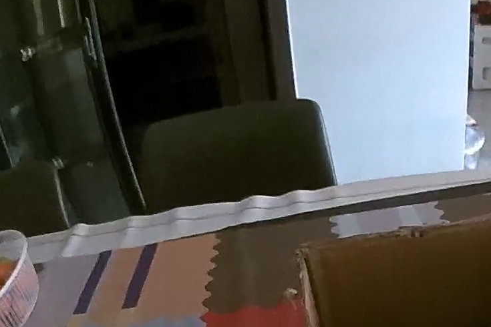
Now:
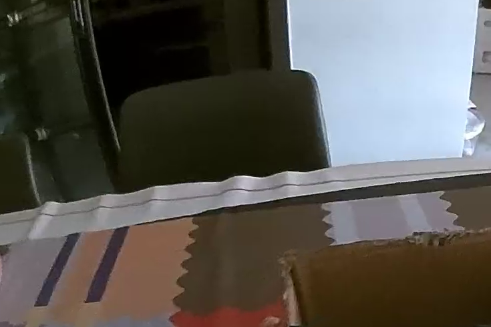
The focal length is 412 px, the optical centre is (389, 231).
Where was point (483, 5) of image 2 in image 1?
[479, 22]
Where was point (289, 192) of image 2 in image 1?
[301, 208]
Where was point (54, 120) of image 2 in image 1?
[70, 149]
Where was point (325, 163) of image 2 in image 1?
[332, 182]
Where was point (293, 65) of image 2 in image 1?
[298, 93]
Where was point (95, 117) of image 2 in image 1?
[110, 145]
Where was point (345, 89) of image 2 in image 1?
[348, 112]
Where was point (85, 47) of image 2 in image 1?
[98, 78]
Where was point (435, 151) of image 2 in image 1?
[436, 167]
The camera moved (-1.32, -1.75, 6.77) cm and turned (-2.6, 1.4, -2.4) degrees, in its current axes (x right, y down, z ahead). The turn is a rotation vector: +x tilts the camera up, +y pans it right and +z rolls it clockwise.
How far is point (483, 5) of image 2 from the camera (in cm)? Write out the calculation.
Same point in image 1: (479, 22)
Lens distortion: too large to triangulate
Estimated depth ≈ 310.1 cm
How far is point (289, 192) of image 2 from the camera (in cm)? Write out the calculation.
Same point in image 1: (301, 208)
Lens distortion: small
Without the rotation = (301, 208) rotated by (2.6, -1.4, 2.4) degrees = (292, 185)
Shift in y = 185 − 192 = -7 px, too small to triangulate
Estimated depth ≈ 54.2 cm
